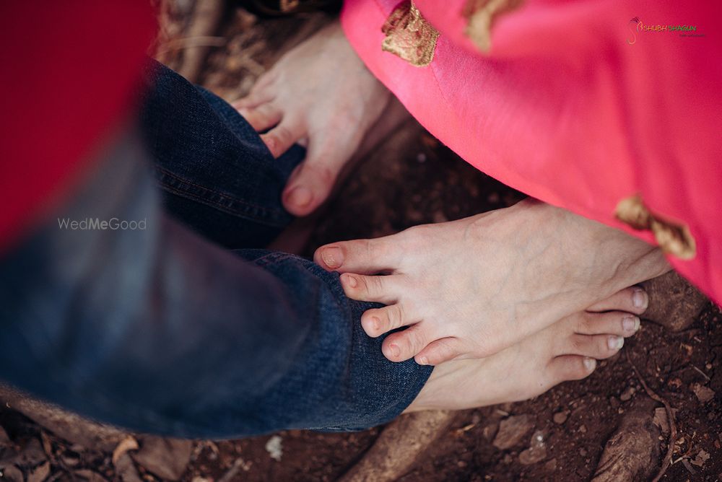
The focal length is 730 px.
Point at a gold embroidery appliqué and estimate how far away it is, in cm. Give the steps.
Position in the image: (658, 227)
Edges: (619, 202), (696, 253)
Size in pixels = sqrt((696 - 619)^2 + (253 - 202)^2) = 92 px
Real size ≈ 4.8 cm
Distance = focal length * real size / size in pixels = 730 * 4.8 / 92 = 38.1 cm
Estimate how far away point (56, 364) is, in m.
0.30
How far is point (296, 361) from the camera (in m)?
0.35
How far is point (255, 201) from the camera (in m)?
0.50
